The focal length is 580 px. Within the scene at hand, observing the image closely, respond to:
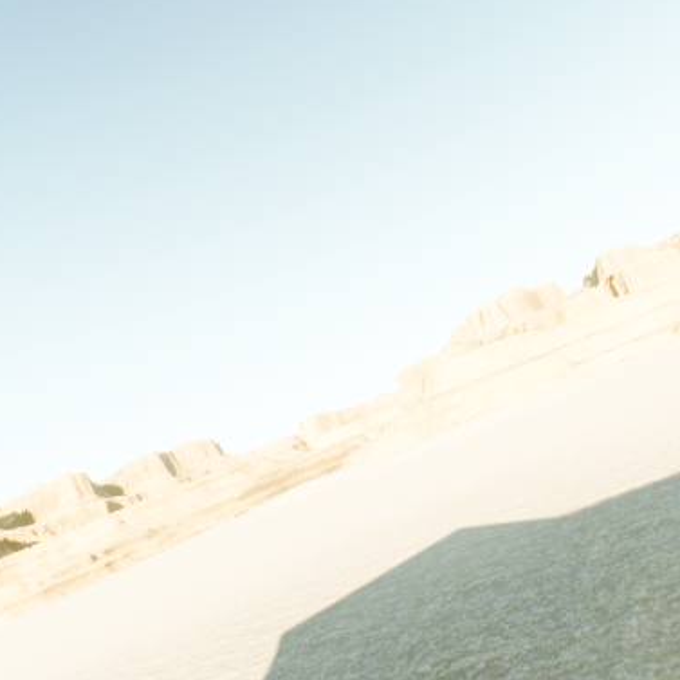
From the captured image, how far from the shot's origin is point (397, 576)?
16.1 metres

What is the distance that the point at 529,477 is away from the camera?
22.5 m

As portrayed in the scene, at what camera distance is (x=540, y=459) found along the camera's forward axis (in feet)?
84.5

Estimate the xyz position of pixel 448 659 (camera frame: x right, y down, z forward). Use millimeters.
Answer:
(1844, 5337, 9474)

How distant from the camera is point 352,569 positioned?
64.4 feet

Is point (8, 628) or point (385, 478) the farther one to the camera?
point (8, 628)

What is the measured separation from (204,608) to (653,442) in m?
18.7

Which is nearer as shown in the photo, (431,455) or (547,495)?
(547,495)

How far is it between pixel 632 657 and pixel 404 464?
2047 inches

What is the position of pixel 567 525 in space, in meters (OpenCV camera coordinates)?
(5.71, 4.67, 13.88)

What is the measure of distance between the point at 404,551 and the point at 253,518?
59416mm

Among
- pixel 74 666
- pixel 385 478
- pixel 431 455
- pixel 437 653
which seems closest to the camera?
pixel 437 653

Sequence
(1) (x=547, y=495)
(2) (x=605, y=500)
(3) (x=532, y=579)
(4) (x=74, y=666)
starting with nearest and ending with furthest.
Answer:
(3) (x=532, y=579), (2) (x=605, y=500), (1) (x=547, y=495), (4) (x=74, y=666)

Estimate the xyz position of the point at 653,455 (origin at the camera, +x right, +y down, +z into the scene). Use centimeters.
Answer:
(985, 367, 1715)

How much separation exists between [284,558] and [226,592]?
3685mm

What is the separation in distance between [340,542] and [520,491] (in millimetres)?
9676

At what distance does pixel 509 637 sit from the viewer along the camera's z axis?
30.3 feet

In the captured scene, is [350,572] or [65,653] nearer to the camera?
[350,572]

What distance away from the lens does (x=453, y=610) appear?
11.6 metres

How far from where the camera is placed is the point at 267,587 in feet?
75.6

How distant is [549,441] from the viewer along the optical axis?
30.5m

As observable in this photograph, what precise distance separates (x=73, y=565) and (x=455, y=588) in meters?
84.7

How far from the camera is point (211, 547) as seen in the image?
55.8 m
